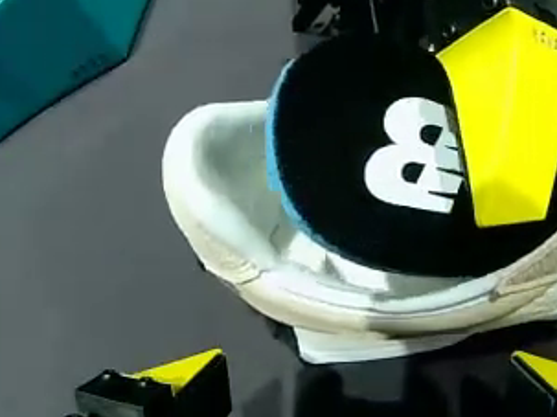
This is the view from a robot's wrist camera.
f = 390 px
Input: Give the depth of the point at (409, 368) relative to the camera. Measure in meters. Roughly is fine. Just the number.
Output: 0.16
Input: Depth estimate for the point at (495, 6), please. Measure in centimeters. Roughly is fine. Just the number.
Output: 6
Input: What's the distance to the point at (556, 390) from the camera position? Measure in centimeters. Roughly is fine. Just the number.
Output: 6
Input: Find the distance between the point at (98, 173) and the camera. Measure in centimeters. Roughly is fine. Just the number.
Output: 29
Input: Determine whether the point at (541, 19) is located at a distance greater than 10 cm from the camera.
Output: No
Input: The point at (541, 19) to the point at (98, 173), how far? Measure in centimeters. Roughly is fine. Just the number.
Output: 31
